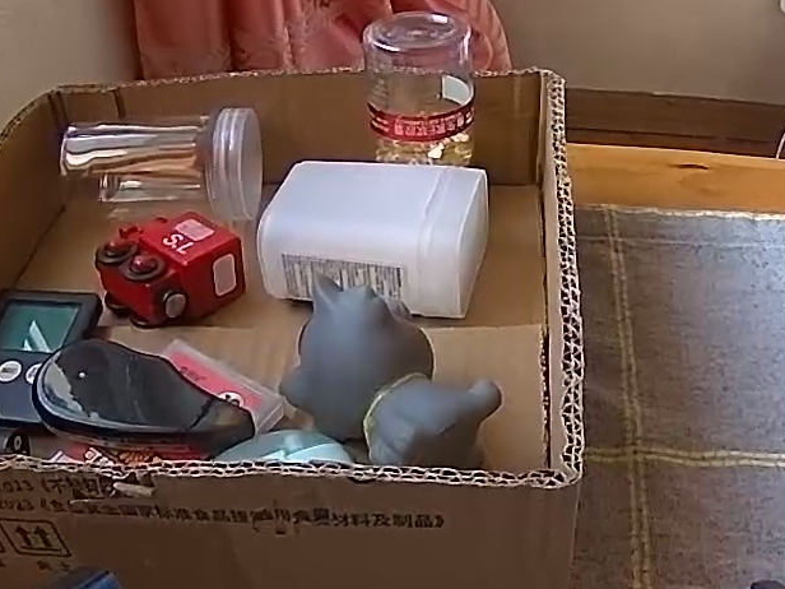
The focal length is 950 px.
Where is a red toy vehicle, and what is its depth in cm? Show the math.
Pixel: (163, 273)
Endpoints: (101, 281), (243, 258)
Apparent size = sqrt((243 - 101)**2 + (281 - 258)**2) = 144 px
Physical size ~ 6.1 cm
Distance = focal length * physical size / apparent size = 950 * 6.1 / 144 = 40.2 cm
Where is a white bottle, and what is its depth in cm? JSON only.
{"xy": [404, 232], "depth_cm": 36.1}
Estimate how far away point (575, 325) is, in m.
0.29
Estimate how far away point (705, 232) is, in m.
0.45
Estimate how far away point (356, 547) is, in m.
0.26
